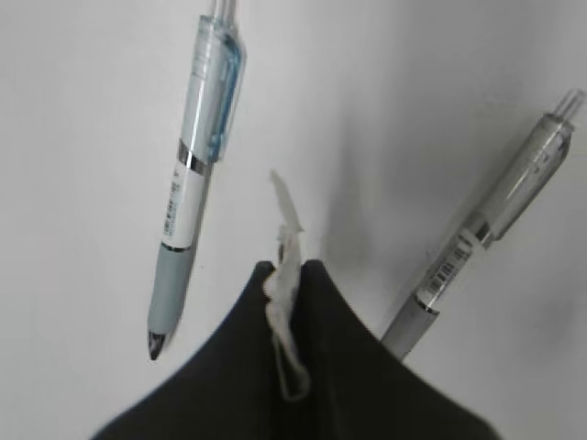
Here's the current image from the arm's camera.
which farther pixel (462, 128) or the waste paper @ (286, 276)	Pixel (462, 128).
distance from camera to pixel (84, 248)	18 centimetres.
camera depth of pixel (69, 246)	18 centimetres.
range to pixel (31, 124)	17 centimetres.
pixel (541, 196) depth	17 centimetres.
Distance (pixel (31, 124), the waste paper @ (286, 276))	12 centimetres.
